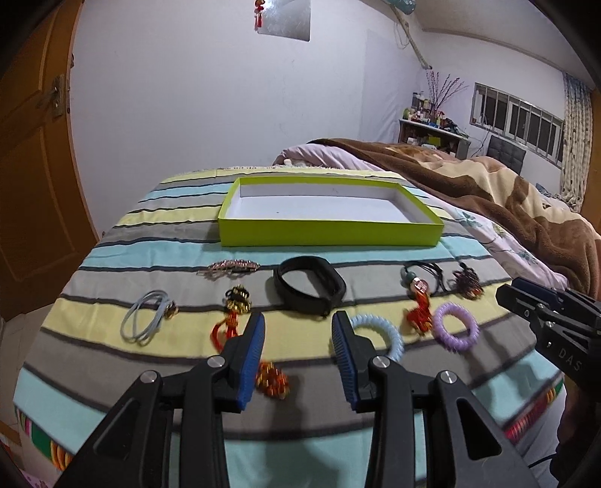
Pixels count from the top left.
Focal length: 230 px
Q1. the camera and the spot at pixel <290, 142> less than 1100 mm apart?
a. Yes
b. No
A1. b. No

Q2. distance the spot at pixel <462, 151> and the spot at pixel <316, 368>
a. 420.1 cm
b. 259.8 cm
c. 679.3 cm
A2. b. 259.8 cm

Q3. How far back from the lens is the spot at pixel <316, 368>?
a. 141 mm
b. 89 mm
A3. a. 141 mm

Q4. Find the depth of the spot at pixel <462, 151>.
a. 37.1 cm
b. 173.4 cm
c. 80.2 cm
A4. b. 173.4 cm

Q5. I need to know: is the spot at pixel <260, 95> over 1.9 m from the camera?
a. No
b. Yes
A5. a. No

